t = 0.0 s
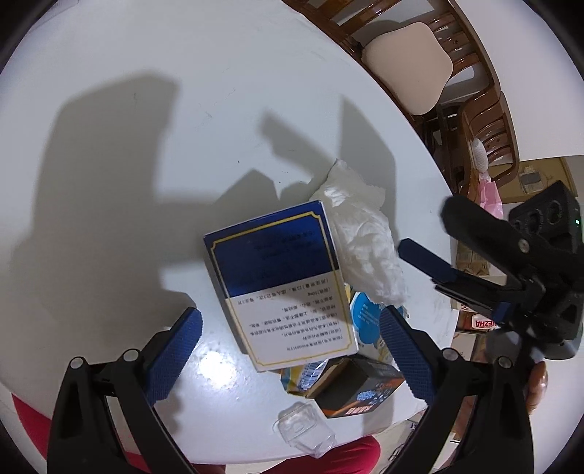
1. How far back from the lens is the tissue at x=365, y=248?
10.8 cm.
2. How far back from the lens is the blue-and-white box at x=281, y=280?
10.4 cm.
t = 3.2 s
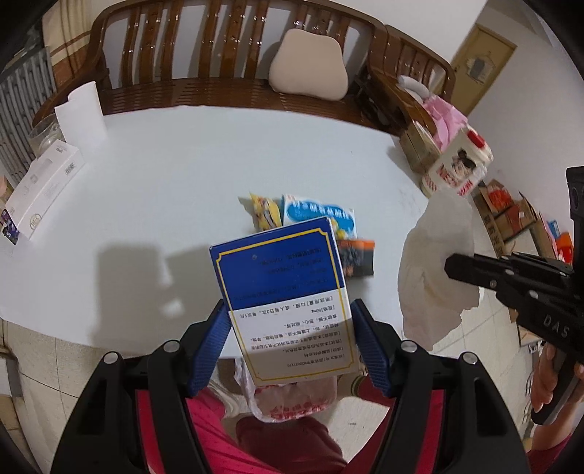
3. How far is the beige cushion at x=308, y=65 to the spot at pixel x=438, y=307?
114.7 cm.
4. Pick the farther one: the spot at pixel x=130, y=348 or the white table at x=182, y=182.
The white table at x=182, y=182.
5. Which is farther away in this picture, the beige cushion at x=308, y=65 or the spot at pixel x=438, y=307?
The beige cushion at x=308, y=65.
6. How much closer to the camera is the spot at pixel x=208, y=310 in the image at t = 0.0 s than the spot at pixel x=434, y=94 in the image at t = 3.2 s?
97.1 cm.
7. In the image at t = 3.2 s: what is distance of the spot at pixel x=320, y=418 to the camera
60.5 cm.
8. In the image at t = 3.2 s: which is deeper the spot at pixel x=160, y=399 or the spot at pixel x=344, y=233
The spot at pixel x=344, y=233.
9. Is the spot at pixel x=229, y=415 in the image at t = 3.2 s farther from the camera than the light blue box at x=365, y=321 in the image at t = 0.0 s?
Yes.
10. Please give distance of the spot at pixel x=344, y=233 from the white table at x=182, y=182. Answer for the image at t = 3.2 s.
24.8 cm.
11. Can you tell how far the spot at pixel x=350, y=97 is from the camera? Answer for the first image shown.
20.0 cm.
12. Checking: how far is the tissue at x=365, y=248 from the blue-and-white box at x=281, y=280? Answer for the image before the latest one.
4.5 cm.
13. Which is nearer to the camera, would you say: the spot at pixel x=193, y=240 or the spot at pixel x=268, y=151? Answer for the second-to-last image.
The spot at pixel x=193, y=240.
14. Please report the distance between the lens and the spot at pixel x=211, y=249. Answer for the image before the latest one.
10.5 cm.
